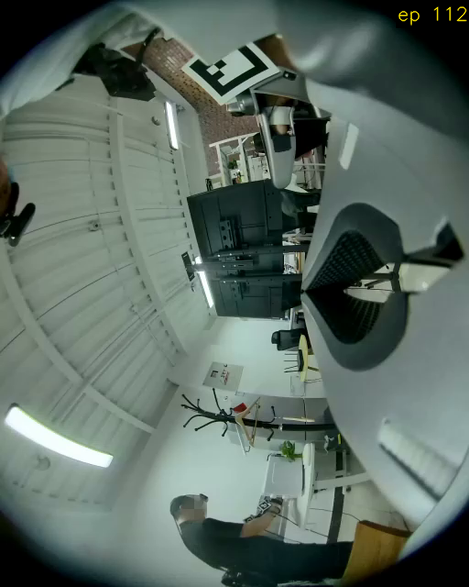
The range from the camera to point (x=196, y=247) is 3.08 m.
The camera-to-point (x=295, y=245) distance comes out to 0.80 m.
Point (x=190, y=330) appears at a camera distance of 3.03 m.
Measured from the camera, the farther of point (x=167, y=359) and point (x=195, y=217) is point (x=167, y=359).
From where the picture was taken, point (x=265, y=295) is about 1.21 m away.
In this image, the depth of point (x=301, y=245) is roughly 0.79 m.
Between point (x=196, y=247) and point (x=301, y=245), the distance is 2.77 m.
